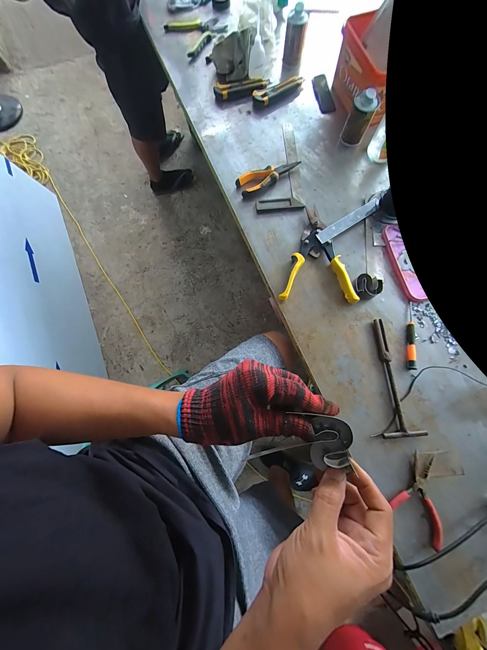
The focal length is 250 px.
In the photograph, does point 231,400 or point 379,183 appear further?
point 379,183

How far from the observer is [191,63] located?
718 millimetres

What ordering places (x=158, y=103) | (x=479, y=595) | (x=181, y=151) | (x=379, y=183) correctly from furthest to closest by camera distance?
(x=181, y=151) > (x=158, y=103) > (x=379, y=183) > (x=479, y=595)

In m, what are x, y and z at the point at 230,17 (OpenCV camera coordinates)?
(-0.037, -0.893, 0.729)

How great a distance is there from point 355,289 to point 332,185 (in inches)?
10.73

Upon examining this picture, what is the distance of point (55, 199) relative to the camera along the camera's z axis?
136.3cm

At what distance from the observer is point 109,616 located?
213 mm

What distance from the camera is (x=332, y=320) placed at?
51.8cm

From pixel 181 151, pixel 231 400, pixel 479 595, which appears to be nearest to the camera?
pixel 231 400

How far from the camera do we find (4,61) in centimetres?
159.3

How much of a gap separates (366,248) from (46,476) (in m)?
0.644

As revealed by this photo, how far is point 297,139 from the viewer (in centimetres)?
63.0

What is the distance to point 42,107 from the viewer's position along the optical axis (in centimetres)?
153.6

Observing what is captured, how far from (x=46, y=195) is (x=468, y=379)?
1.865 meters

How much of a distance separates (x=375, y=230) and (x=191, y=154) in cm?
137.9

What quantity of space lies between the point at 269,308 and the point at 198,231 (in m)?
0.580

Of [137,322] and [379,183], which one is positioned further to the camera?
[137,322]

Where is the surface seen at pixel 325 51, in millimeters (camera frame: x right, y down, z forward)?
(215, -714, 656)

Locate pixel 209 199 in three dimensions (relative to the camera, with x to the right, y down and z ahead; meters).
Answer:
(-0.210, -0.764, 1.532)

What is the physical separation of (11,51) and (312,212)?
2360mm

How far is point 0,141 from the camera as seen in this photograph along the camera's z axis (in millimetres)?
1474

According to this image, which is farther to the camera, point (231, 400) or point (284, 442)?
point (284, 442)

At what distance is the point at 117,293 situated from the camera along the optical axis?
4.400 feet
